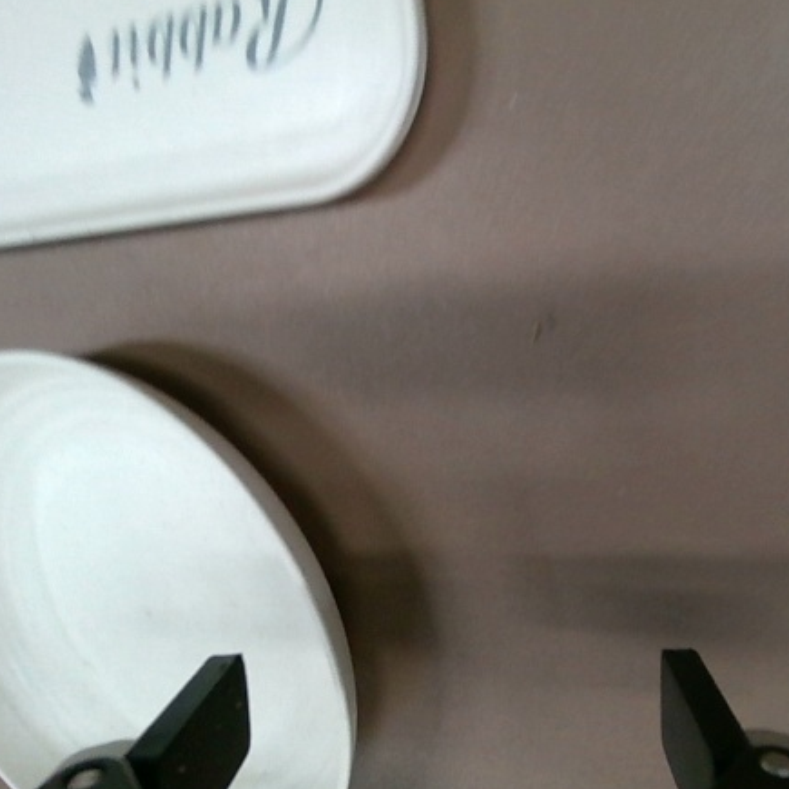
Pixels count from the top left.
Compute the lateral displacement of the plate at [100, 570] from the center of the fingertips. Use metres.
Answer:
0.137 left
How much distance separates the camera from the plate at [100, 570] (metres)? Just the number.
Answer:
0.259
